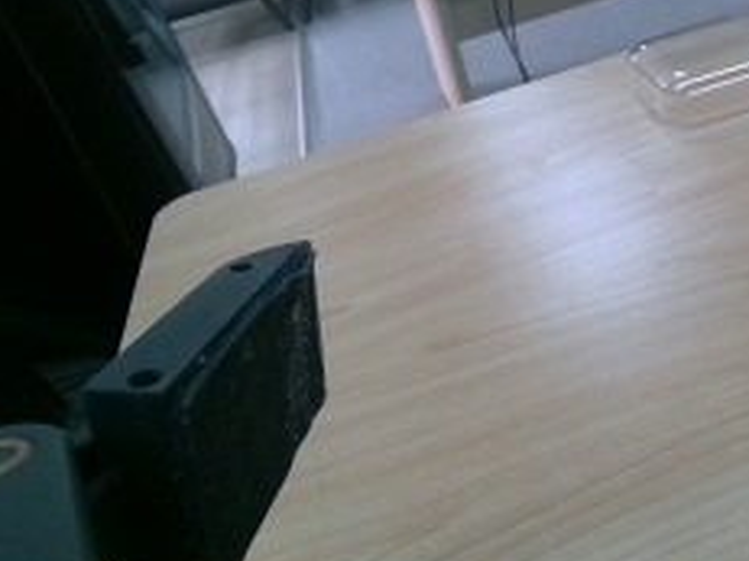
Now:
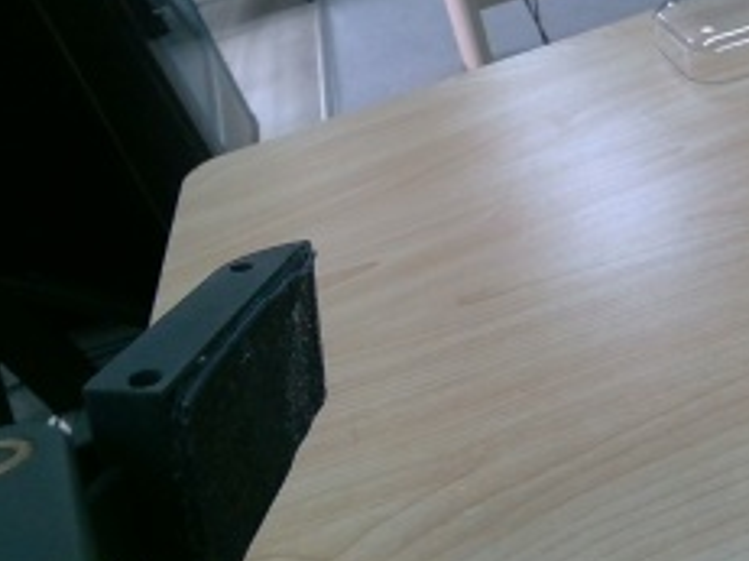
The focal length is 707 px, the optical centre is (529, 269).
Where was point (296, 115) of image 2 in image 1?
[274, 142]
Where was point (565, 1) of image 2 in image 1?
[544, 34]
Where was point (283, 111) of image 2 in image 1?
[261, 138]
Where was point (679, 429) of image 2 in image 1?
[650, 482]
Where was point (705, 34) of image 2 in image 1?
[676, 78]
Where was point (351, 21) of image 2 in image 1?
[331, 50]
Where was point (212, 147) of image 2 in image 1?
[188, 179]
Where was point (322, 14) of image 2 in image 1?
[302, 43]
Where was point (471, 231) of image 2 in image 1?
[444, 274]
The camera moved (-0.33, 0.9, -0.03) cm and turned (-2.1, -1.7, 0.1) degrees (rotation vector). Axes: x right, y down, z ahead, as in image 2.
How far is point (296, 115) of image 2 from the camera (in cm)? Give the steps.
In image 1: (274, 142)
Lens distortion: small
Without the rotation = (274, 142) rotated by (2.1, 1.7, -0.1) degrees = (295, 117)
Parallax in y = 117 - 115 = 2 px, too small to triangulate
Depth by eye: about 213.4 cm
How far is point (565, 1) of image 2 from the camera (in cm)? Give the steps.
In image 1: (544, 34)
Lens distortion: small
Without the rotation = (544, 34) rotated by (2.1, 1.7, -0.1) degrees = (565, 5)
Parallax in y = 5 - 1 = 4 px, too small to triangulate
Depth by eye: about 189.3 cm
